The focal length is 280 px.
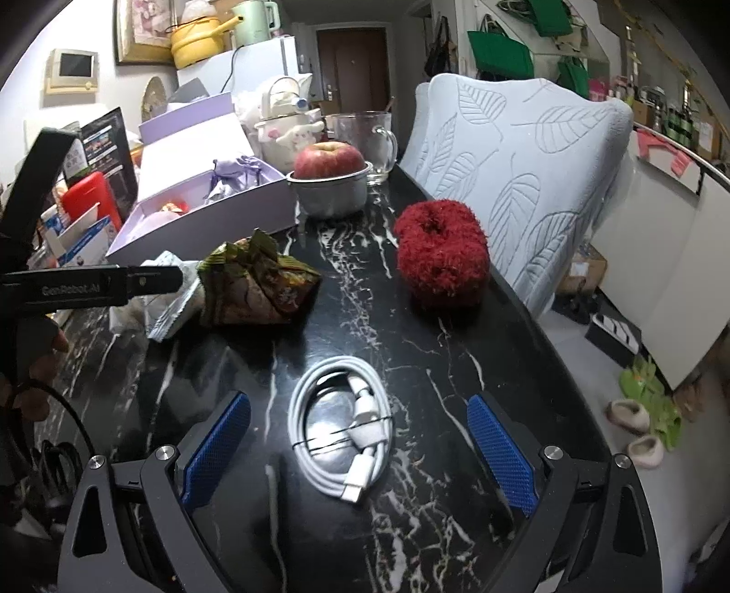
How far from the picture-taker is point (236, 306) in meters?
0.17

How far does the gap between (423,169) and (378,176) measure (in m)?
0.20

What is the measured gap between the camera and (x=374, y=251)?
253 mm

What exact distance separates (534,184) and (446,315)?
0.24 m

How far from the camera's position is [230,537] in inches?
3.60

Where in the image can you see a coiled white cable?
(345, 429)

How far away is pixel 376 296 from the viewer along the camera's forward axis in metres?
0.21

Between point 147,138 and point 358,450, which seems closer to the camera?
point 358,450

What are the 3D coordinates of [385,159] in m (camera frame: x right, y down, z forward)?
(0.037, -0.215, 0.358)

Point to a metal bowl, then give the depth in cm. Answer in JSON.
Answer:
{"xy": [330, 182], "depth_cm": 25.4}

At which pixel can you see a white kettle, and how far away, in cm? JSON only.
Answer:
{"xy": [285, 132], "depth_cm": 39.3}

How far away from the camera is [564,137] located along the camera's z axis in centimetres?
21.9

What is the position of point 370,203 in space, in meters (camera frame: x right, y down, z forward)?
(0.014, -0.136, 0.336)

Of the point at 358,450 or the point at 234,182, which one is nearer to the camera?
the point at 358,450

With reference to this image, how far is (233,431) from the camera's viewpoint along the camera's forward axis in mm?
94

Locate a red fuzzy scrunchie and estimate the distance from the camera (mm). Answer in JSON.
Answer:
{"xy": [440, 260], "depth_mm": 164}

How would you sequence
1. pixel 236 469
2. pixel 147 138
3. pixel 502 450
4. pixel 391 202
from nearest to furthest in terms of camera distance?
pixel 502 450
pixel 236 469
pixel 391 202
pixel 147 138

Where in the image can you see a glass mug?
(365, 136)

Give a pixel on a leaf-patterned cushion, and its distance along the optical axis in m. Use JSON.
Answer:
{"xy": [524, 173], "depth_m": 0.294}

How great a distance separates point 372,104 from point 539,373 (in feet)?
13.32

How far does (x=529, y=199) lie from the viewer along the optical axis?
0.29m

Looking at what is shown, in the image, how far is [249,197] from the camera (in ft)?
0.85

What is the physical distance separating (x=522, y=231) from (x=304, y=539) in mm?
371
